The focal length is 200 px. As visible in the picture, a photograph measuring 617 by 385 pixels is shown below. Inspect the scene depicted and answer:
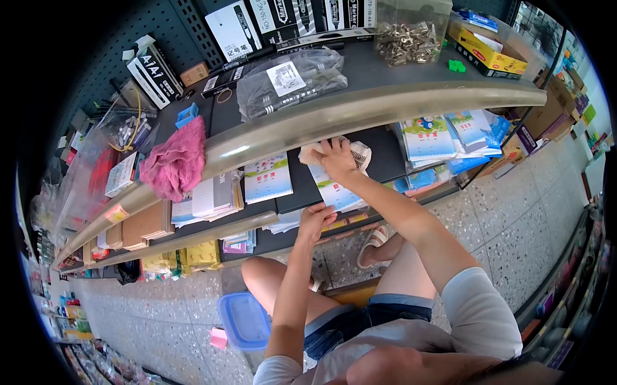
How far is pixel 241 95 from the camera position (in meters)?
0.250

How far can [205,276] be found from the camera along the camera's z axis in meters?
1.058

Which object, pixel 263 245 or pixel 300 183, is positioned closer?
pixel 300 183

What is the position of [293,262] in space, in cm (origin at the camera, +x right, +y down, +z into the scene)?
(-5.5, 15.2, 42.4)

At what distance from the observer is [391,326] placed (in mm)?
302

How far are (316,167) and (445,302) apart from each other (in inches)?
18.27

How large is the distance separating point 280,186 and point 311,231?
17.0 cm

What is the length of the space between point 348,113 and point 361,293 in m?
0.581

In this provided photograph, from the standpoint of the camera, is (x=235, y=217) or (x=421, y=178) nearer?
(x=235, y=217)

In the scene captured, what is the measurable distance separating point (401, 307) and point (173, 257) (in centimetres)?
101.4

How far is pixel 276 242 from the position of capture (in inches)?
37.74

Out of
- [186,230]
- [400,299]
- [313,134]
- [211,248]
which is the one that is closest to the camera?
[313,134]

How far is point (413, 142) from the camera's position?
1.677 ft

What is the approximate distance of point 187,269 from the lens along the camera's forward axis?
2.829ft

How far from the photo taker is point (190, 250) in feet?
2.964

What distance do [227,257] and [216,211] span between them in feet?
1.813

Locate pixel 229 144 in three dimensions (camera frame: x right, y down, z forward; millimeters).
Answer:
(-113, -65, 230)

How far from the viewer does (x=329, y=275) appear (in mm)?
1021

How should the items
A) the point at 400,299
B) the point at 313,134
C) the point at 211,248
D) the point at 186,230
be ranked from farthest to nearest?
the point at 211,248, the point at 186,230, the point at 400,299, the point at 313,134

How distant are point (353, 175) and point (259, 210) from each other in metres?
0.276

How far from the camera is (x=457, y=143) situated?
1.616ft

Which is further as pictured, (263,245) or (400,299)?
(263,245)

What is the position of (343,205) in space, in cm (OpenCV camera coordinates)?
(6.9, 2.7, 52.4)
